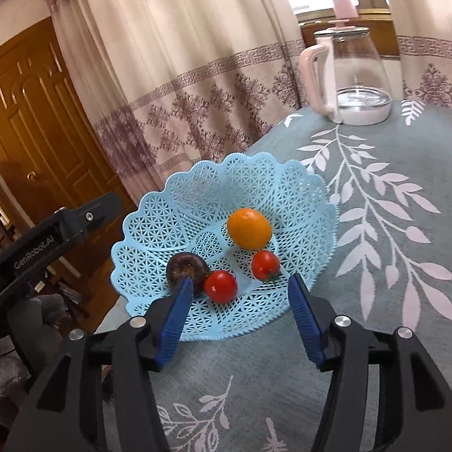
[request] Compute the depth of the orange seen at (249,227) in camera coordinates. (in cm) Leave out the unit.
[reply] 20.2
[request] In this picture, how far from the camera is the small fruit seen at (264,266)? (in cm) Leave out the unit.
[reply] 18.3
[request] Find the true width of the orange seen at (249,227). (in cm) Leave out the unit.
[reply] 4.4
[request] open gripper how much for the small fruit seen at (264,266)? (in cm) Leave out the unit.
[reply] 2.5
